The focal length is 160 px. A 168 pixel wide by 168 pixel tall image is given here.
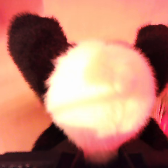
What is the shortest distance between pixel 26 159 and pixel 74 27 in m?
0.35

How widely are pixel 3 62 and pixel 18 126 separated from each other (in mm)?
165

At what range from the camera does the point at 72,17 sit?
0.38 meters

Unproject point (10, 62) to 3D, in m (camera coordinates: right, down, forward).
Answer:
(-0.184, -0.055, 0.420)

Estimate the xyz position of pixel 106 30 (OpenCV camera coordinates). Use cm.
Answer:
(5.3, -12.3, 36.3)

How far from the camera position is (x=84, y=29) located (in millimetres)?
368

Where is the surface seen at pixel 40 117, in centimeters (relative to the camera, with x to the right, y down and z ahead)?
(-10.4, 8.1, 39.0)

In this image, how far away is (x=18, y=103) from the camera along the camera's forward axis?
395mm

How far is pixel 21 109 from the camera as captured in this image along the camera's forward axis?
15.44 inches

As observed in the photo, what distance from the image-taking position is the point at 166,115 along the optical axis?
307 mm

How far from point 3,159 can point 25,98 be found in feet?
1.18

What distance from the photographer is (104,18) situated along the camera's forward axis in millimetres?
370

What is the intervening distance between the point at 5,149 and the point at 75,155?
351mm

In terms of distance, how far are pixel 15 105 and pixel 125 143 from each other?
36.1cm

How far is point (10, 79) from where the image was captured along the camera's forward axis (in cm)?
40.9

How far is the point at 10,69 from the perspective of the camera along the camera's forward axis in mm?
415

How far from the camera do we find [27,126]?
1.253 feet
